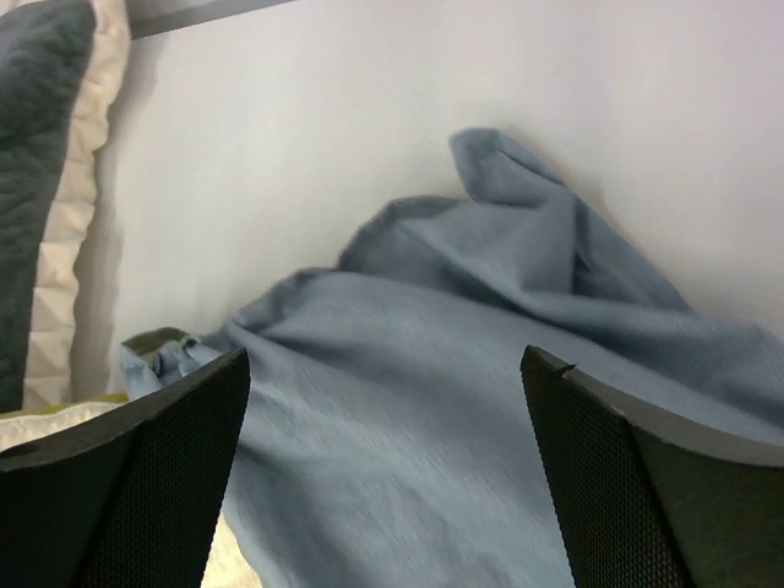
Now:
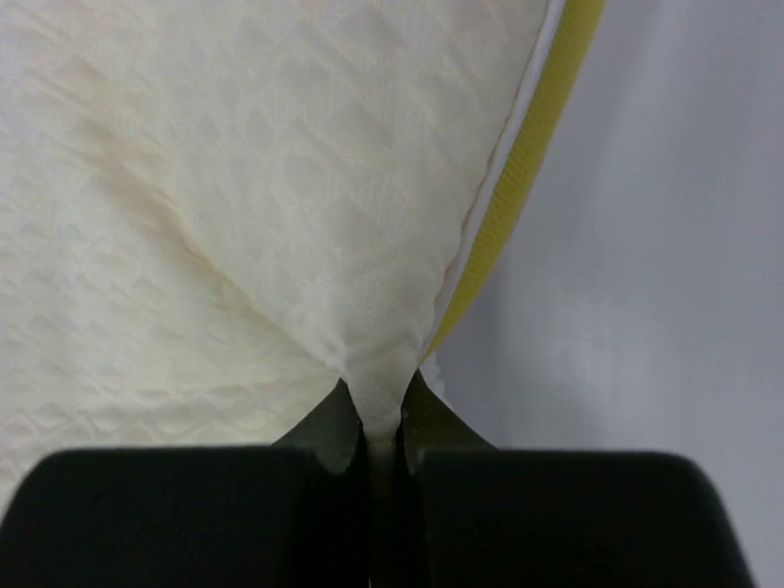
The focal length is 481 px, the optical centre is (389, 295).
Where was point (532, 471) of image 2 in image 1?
on the gripper
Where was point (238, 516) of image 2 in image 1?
on the gripper
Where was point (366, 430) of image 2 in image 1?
on the gripper
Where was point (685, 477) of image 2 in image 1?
on the gripper
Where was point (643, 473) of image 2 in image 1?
on the gripper
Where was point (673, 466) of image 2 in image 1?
on the gripper
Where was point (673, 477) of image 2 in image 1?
on the gripper
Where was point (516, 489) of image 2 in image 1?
on the gripper
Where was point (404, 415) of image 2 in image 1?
on the gripper
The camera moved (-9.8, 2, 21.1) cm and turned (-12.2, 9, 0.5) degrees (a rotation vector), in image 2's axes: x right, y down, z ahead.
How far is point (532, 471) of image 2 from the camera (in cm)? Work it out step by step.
Same point in image 1: it moves with the camera, so can't triangulate
Estimated depth ≈ 3.3 cm
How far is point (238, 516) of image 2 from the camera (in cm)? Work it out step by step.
Same point in image 1: it moves with the camera, so can't triangulate
Estimated depth ≈ 3.1 cm
